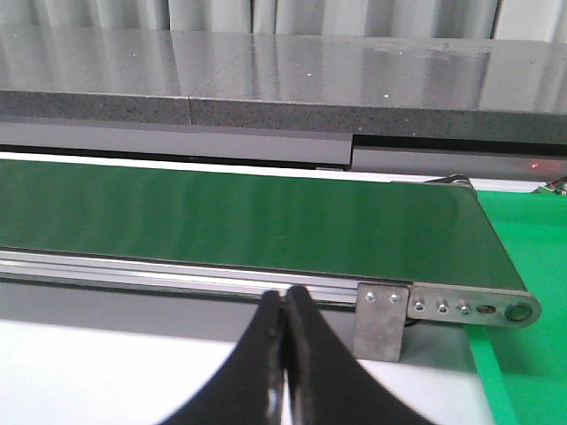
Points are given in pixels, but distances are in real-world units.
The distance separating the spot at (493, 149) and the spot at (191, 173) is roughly 40.2 centimeters.
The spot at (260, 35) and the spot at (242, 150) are 57.6 centimeters apart.
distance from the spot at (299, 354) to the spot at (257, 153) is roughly 55.8 centimeters
